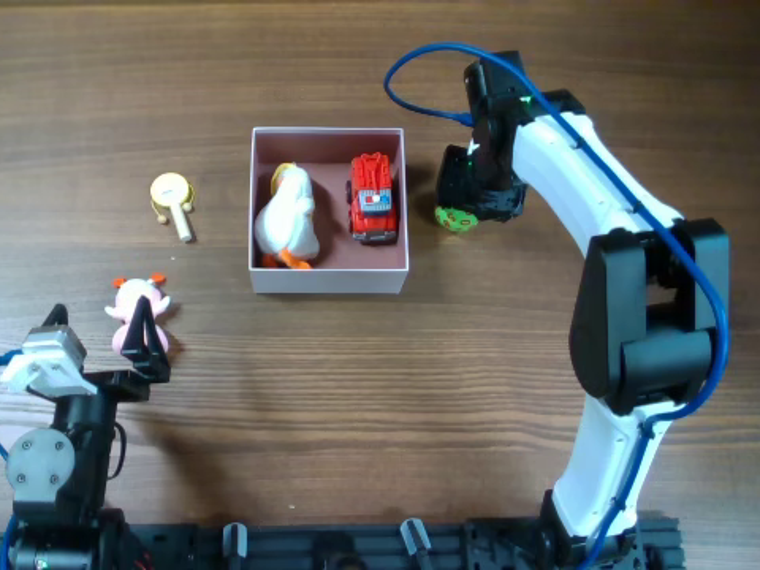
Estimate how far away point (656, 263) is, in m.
0.531
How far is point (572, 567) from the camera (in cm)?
69.3
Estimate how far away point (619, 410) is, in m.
0.536
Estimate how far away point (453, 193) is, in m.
0.838
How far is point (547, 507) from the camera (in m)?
0.722
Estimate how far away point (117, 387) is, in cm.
68.6
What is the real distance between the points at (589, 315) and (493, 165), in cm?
26.4
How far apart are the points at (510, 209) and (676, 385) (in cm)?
35.0
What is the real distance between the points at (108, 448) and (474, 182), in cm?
47.7
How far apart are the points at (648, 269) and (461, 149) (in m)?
0.356
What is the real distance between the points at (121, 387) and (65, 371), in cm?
5.7
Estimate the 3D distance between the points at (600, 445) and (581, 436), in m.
0.036
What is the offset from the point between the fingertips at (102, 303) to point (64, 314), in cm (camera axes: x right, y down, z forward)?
-4.5, 1.2, 1.5
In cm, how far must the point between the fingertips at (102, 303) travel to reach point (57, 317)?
5.0
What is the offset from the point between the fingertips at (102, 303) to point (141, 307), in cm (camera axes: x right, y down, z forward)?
4.8, 0.4, -3.0
